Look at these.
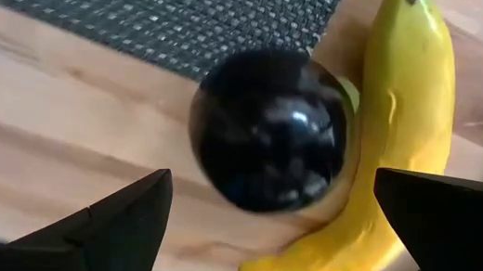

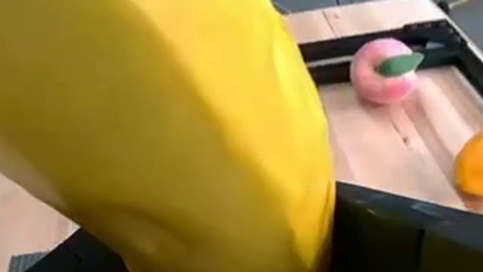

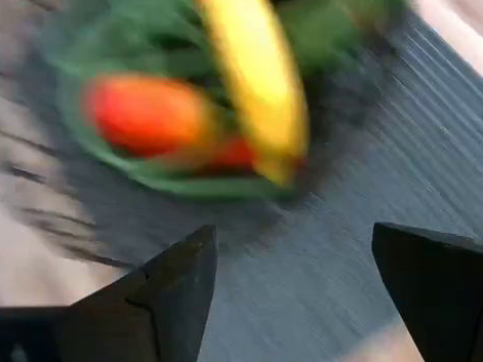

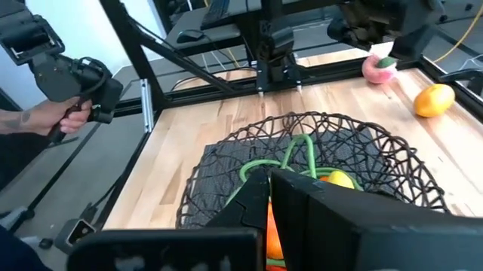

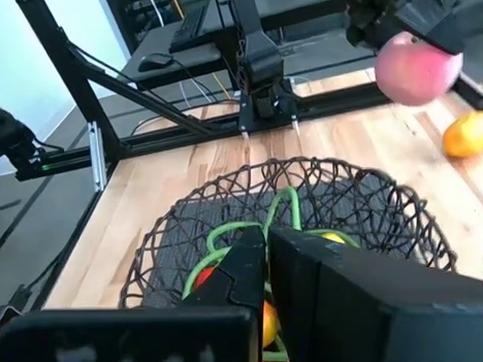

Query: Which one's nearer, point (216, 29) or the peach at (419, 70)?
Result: The peach at (419, 70)
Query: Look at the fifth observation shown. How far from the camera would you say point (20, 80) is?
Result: ~114.8 inches
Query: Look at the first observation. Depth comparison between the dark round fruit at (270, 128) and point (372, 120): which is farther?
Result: Point (372, 120)
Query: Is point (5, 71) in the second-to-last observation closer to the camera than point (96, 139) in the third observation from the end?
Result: Nope
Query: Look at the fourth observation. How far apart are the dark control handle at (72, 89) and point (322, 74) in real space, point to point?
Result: ~23.0 inches
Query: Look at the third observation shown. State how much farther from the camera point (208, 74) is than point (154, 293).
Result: ~7.7 inches
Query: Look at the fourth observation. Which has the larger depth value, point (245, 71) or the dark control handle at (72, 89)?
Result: Point (245, 71)
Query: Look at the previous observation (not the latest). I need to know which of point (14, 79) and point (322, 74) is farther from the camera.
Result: Point (14, 79)
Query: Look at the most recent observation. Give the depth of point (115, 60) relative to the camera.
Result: ~141.3 inches
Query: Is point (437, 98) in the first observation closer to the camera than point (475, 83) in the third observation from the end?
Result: Yep
